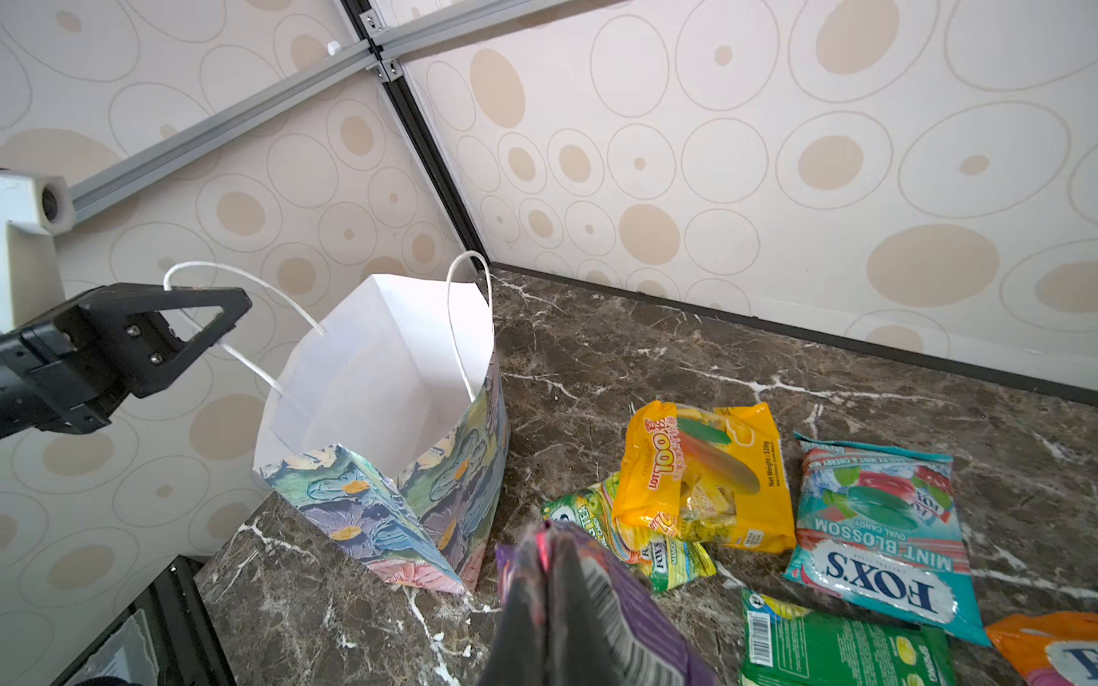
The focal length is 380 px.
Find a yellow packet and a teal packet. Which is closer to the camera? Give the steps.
Yellow packet: at (703, 473), depth ≈ 37.2 cm
Teal packet: at (878, 553), depth ≈ 33.5 cm
Depths: 33.5 < 37.2
Closer to the camera: teal packet
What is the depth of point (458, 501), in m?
0.330
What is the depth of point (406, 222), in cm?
78.3
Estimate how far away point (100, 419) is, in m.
0.239
